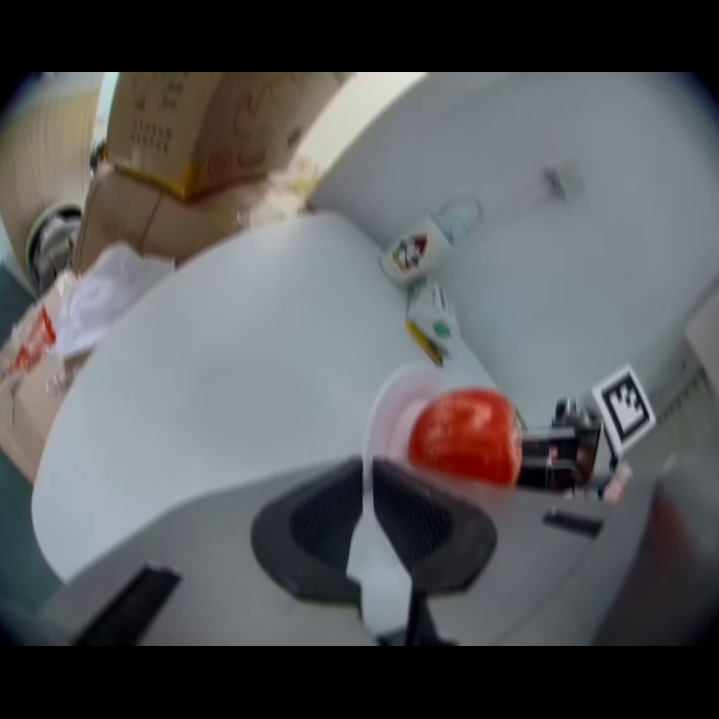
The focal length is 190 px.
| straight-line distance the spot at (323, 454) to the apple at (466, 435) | 4.2 inches |
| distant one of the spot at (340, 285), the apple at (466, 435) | the spot at (340, 285) |
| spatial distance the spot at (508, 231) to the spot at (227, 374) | 25.5 inches |
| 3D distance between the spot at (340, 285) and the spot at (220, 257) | 5.7 inches |
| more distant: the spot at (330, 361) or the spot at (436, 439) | the spot at (330, 361) |
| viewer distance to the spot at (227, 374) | 4.7 inches |
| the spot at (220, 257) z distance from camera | 5.8 inches |
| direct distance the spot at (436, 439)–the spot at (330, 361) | 4.5 inches |
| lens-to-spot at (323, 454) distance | 5.5 inches |
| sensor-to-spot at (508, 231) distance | 14.9 inches |
